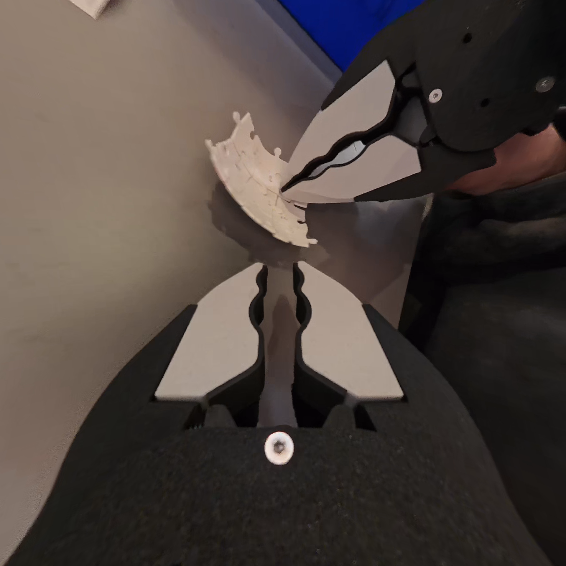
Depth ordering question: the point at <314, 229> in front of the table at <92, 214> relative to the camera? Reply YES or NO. NO
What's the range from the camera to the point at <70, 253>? I'd say 12.1 centimeters.
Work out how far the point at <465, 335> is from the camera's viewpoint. That's 21.0 centimeters.
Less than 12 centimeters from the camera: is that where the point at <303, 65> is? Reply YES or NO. NO
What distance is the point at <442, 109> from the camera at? Somewhere near 12.3 centimeters.
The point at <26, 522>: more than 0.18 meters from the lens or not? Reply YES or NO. NO
